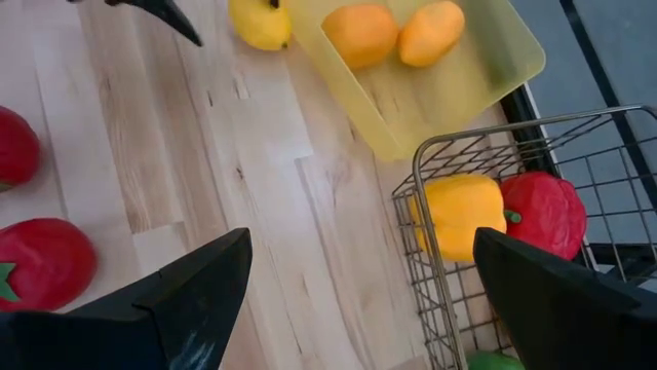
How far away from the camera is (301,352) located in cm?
29.6

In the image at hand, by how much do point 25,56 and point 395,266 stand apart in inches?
15.34

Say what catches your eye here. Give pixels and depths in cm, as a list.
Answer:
- red pepper [543,210]: 28.9 cm
- yellow pepper [459,215]: 27.3 cm

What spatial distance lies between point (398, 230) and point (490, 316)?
127 millimetres

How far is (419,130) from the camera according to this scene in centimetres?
35.6

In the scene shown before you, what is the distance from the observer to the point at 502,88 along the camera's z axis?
35.2 cm

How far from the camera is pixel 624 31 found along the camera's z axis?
1.62 metres

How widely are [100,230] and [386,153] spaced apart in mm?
262

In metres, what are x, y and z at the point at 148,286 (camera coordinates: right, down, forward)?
(-0.037, 0.020, 0.067)

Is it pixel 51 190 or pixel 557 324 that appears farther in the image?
pixel 51 190

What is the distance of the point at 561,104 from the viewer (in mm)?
1467

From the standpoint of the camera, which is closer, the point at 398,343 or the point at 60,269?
the point at 60,269

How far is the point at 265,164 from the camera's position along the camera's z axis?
31.9 centimetres

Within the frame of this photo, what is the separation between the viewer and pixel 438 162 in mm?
355

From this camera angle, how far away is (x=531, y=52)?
32.7 centimetres

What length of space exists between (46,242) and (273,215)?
165 mm

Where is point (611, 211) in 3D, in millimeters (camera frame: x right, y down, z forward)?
(1193, 100, 1415)

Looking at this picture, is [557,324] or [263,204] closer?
[557,324]
